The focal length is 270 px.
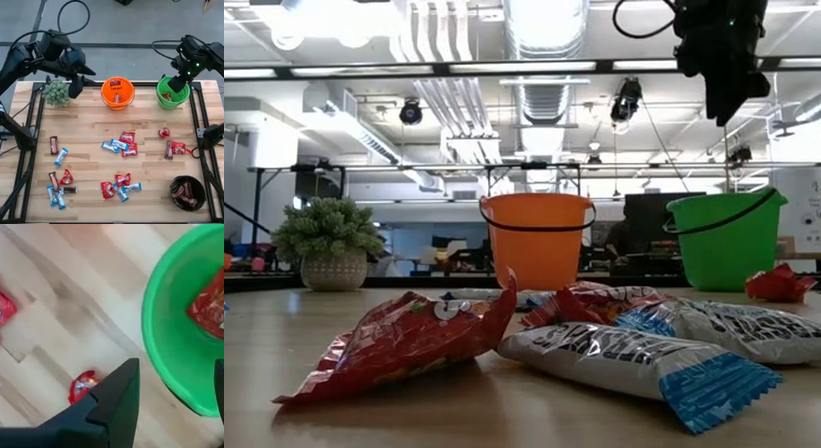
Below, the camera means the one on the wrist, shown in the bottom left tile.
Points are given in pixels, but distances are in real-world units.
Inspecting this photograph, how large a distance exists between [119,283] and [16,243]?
15.6 centimetres

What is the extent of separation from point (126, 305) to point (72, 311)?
0.077m

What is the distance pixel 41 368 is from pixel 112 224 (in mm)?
225

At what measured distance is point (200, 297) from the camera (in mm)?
322

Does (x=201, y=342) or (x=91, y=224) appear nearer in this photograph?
(x=201, y=342)

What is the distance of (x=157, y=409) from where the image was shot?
36.8cm

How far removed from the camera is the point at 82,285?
375 millimetres

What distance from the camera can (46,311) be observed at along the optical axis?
0.394m

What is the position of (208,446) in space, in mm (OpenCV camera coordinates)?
(132, 153, 355)

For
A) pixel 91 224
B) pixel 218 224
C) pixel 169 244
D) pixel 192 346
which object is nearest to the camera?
pixel 218 224

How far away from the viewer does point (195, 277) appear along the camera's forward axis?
0.309 meters

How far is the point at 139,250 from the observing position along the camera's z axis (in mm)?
348

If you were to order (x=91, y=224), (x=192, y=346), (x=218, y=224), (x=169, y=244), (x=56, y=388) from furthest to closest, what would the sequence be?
(x=56, y=388) → (x=91, y=224) → (x=169, y=244) → (x=192, y=346) → (x=218, y=224)

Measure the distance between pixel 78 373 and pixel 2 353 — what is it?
0.119m

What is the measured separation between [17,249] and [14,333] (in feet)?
0.389

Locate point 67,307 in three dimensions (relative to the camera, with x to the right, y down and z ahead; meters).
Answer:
(-0.060, -0.039, 0.385)

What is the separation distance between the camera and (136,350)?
36.5 centimetres

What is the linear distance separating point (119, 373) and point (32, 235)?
1.142 ft

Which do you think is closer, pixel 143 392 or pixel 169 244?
pixel 169 244

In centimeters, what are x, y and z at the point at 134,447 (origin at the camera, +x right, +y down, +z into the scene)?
(3.3, 15.9, 38.5)

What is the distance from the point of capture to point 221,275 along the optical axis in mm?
309

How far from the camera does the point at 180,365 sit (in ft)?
0.809

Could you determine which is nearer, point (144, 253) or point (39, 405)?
point (144, 253)
